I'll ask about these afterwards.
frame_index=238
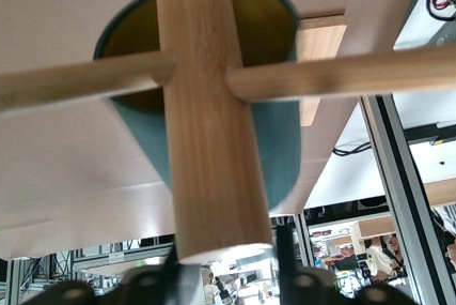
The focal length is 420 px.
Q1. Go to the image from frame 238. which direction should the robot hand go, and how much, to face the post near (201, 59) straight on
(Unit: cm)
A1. left: 0.6 centimetres / up: 8.0 centimetres

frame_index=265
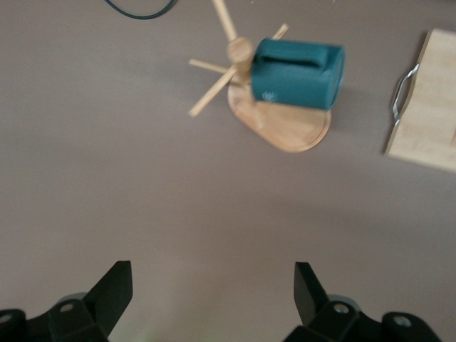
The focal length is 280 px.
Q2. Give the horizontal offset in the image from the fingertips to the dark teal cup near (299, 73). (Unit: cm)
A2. right: 9.0 centimetres

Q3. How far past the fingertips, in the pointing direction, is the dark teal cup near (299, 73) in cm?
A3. approx. 16.9 centimetres

